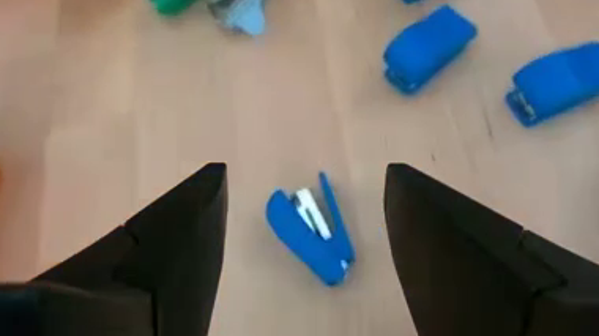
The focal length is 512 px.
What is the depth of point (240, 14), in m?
0.246
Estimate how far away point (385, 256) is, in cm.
19.2
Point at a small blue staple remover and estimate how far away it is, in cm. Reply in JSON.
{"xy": [311, 234], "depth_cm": 18.5}
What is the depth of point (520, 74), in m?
0.189
